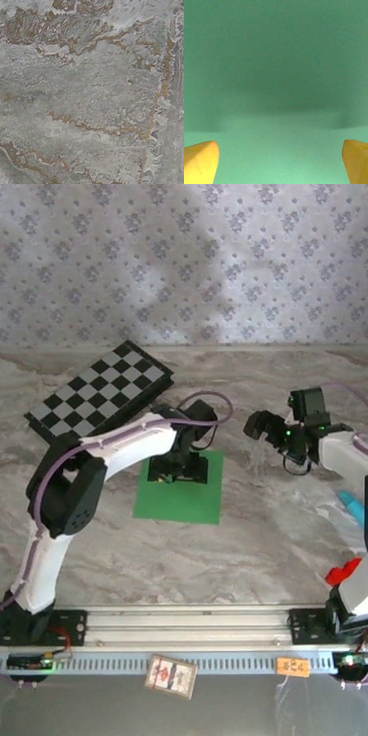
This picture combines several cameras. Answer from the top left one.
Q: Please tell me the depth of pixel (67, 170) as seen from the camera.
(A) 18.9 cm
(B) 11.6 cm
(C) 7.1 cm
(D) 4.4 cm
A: (A) 18.9 cm
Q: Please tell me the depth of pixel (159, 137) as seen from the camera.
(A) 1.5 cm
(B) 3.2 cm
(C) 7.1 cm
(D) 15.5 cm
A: (D) 15.5 cm
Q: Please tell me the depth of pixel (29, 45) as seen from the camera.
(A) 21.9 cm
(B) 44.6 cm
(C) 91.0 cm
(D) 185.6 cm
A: (A) 21.9 cm
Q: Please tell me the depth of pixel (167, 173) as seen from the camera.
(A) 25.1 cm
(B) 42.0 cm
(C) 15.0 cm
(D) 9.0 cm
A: (C) 15.0 cm
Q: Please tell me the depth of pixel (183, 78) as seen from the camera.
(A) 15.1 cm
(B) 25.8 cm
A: (A) 15.1 cm
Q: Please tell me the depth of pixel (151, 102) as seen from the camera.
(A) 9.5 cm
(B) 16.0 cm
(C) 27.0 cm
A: (B) 16.0 cm
